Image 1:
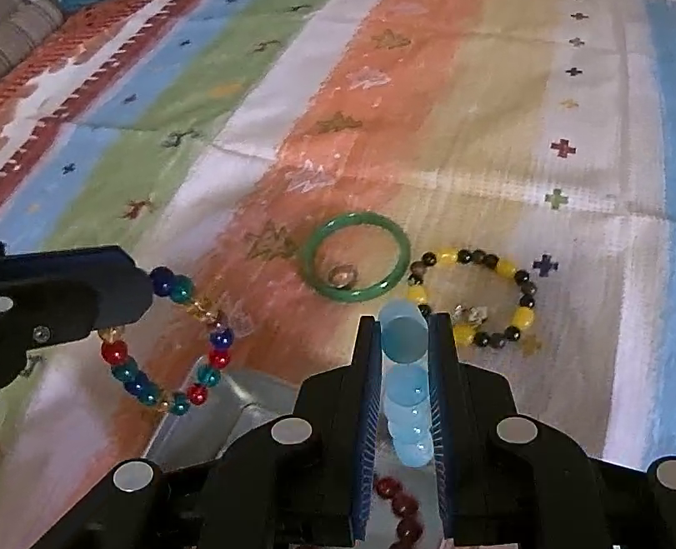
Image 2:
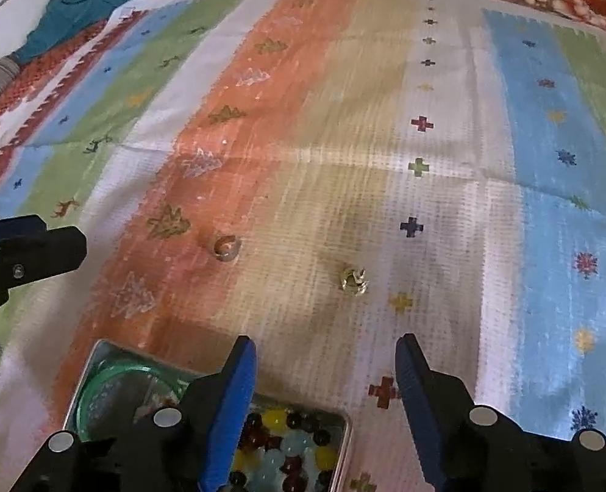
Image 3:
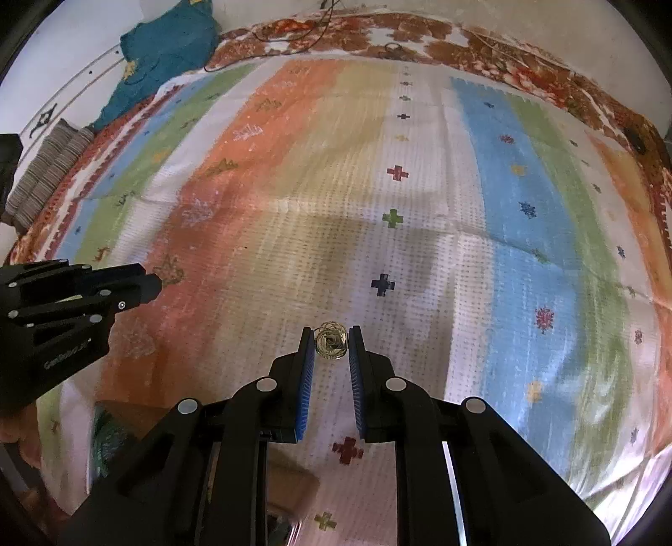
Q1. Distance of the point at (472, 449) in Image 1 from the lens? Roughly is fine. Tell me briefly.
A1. Its depth is about 0.08 m.

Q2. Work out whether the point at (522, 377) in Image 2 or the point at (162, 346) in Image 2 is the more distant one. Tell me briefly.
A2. The farther one is the point at (162, 346) in Image 2.

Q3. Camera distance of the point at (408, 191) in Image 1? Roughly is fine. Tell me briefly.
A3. 0.37 m, roughly.

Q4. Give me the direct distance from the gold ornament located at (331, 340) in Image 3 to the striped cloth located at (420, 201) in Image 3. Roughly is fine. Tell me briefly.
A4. About 0.14 m apart.

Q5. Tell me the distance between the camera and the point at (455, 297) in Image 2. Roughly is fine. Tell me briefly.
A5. I'd estimate 0.22 m.

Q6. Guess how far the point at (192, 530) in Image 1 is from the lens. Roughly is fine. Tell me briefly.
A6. That's 0.07 m.

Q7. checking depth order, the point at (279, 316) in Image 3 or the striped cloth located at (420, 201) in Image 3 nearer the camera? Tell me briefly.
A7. It's the point at (279, 316) in Image 3.

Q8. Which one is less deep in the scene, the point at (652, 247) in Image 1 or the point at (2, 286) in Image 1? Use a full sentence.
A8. It looks like the point at (2, 286) in Image 1 is nearer.

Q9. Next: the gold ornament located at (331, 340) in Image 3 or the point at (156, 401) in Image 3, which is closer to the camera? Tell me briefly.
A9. Going with the gold ornament located at (331, 340) in Image 3.

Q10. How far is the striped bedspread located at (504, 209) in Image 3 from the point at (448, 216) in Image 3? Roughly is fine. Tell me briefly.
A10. About 0.07 m apart.

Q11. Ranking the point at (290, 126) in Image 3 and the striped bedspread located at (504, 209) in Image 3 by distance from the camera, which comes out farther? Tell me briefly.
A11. I'd go with the point at (290, 126) in Image 3.

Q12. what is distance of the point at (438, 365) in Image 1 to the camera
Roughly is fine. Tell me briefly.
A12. It's roughly 0.10 m from the lens.

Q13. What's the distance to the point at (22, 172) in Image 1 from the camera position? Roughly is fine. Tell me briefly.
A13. Maybe 0.49 m.

